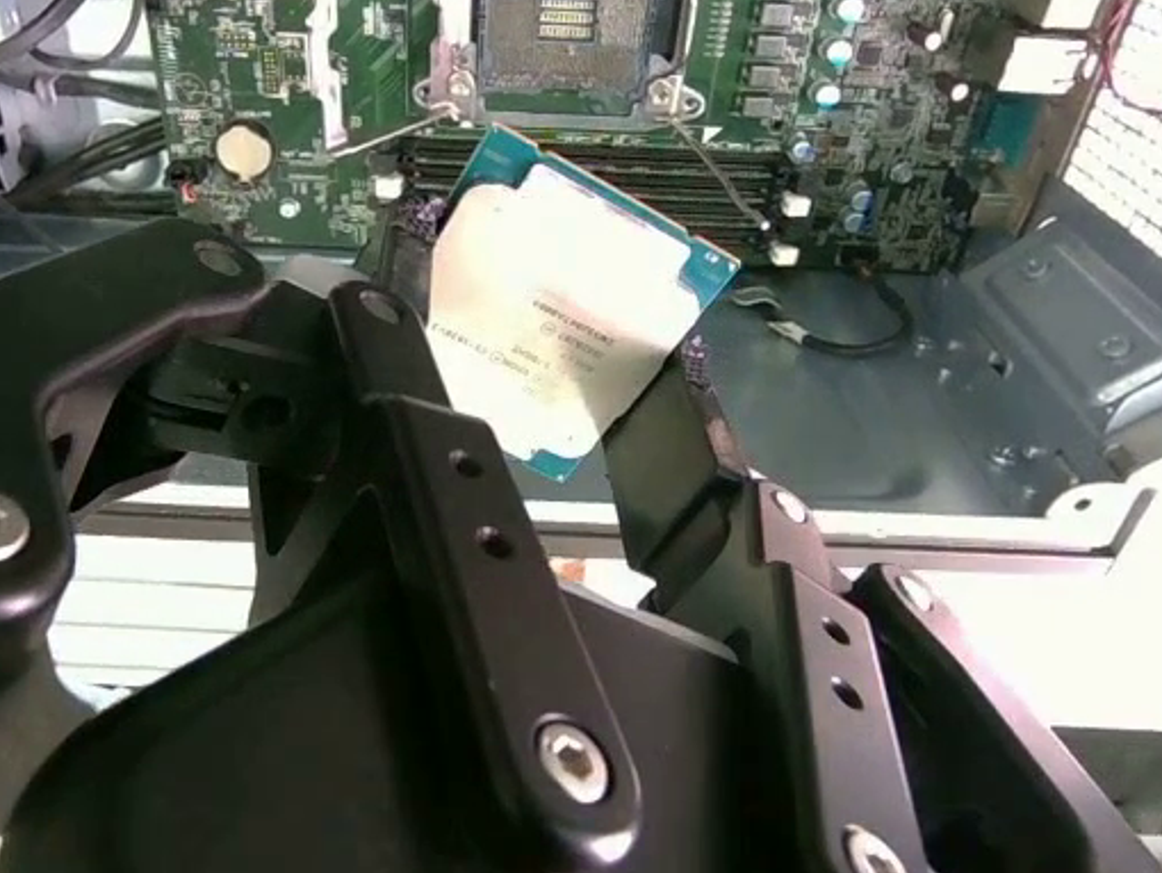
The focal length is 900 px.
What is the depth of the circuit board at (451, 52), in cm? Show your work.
Real size ≈ 28.4 cm
Endpoints: (156, 52), (996, 52)
Size in the image = 996 − 156 = 840 px
Depth = focal length × real size / size in the image = 900 × 28.4 / 840 = 30.4 cm
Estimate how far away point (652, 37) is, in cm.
30.4
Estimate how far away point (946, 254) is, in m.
0.35
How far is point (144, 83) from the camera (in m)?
0.34
